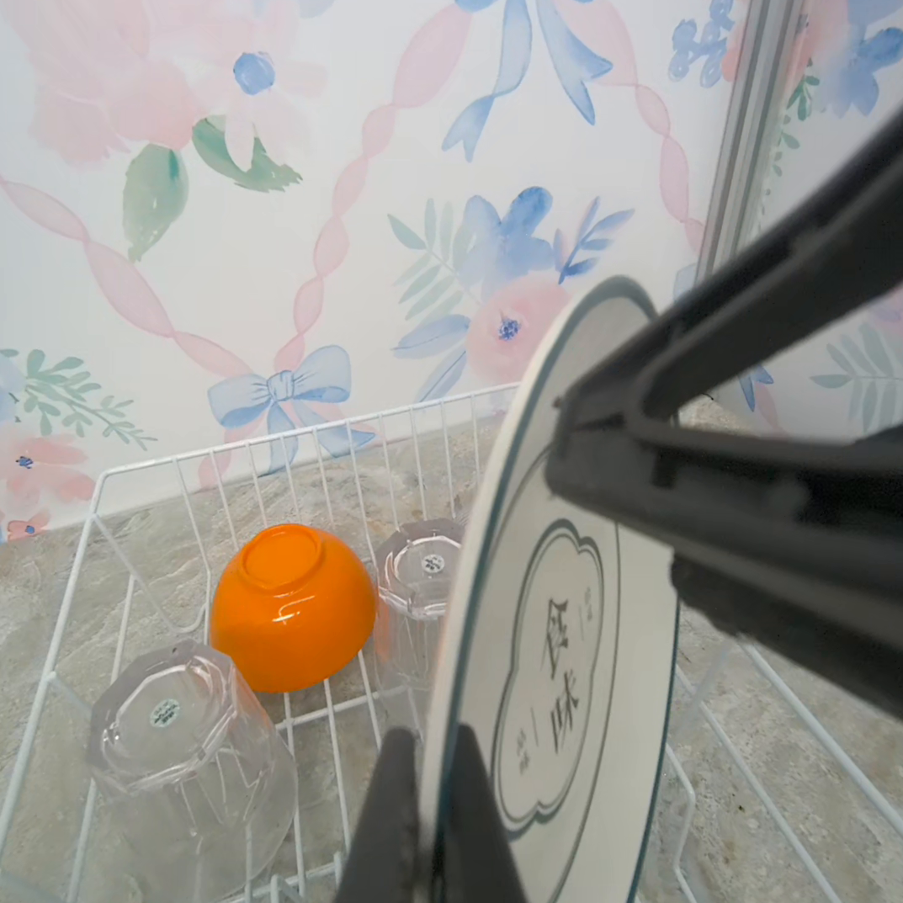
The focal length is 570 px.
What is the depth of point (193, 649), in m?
0.282
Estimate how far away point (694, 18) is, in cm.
53.3
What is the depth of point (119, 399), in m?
0.526
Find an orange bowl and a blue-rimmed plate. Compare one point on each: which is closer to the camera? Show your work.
Orange bowl: at (294, 602), depth ≈ 35.6 cm
Blue-rimmed plate: at (564, 605), depth ≈ 14.7 cm
Compare the depths: 14.7 < 35.6
Closer to the camera: blue-rimmed plate
